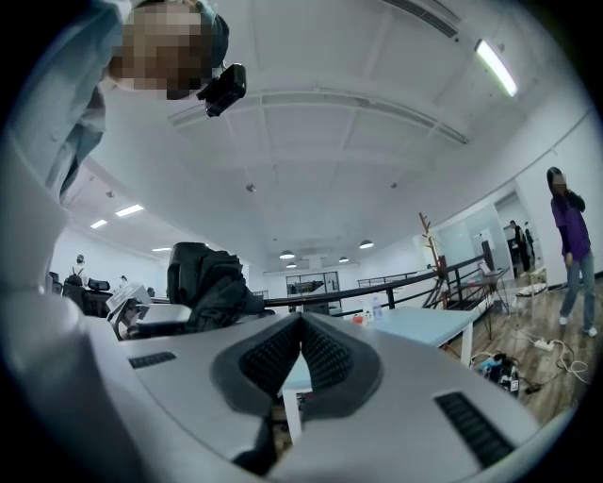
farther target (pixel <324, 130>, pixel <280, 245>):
pixel <280, 245>
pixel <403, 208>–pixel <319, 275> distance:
4.97 m
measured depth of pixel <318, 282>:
7.14 m
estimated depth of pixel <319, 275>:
7.28 m
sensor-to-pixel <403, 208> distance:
4.23 m
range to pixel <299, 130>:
2.13 m
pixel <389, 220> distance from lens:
4.96 m
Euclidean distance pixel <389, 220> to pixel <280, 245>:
4.69 m
